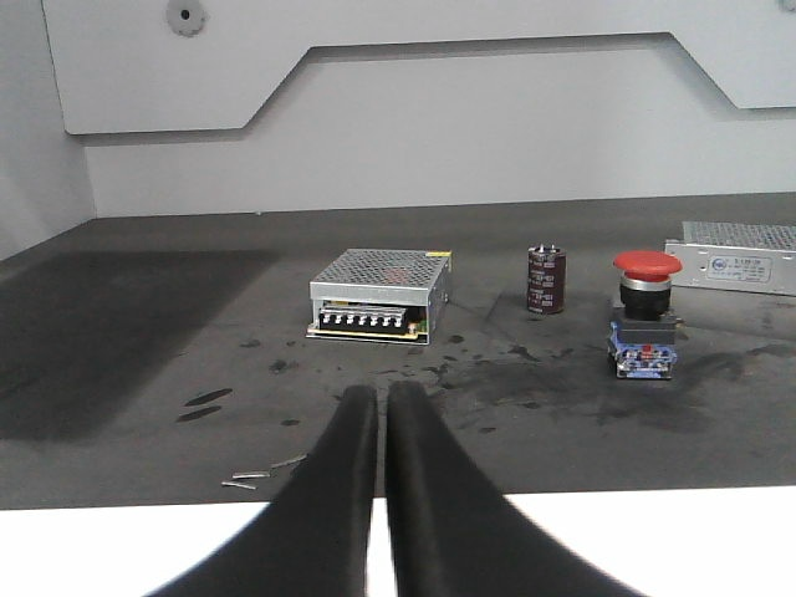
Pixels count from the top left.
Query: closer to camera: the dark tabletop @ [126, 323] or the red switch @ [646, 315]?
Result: The red switch.
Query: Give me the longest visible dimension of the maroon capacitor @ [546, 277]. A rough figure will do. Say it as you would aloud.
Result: Six centimetres.
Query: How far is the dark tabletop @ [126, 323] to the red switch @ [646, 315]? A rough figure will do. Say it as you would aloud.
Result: Forty-one centimetres.
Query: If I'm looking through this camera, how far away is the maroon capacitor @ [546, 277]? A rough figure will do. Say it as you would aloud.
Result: Fifty centimetres.
